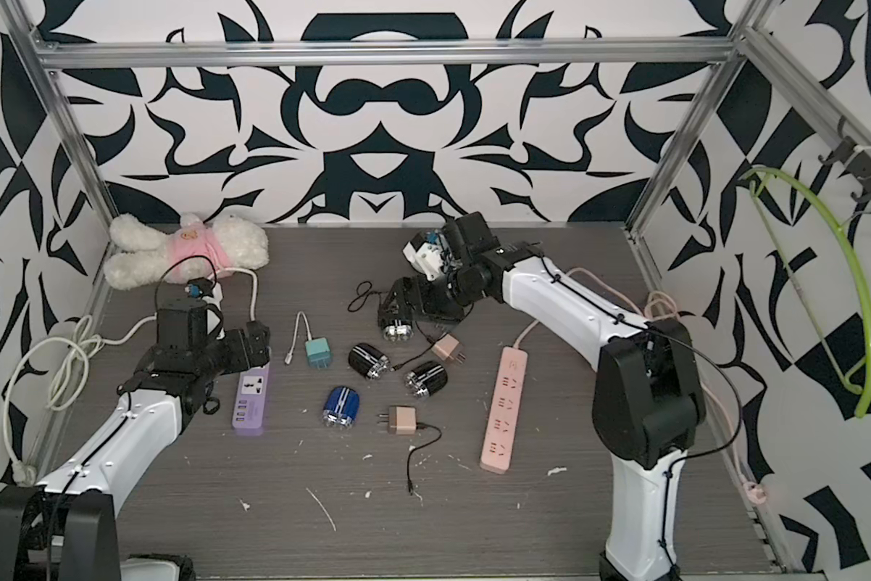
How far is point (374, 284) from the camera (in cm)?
110.7
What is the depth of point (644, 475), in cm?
56.7
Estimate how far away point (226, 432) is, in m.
0.92
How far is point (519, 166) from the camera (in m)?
1.15
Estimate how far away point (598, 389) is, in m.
0.56
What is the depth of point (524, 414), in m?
0.93
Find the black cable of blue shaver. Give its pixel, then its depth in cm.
(421, 424), 91.7 cm
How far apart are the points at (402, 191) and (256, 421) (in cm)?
58.4
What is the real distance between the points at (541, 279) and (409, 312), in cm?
23.6
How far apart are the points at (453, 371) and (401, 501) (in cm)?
24.8
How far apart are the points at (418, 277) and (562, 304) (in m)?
0.26
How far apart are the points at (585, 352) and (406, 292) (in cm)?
30.6
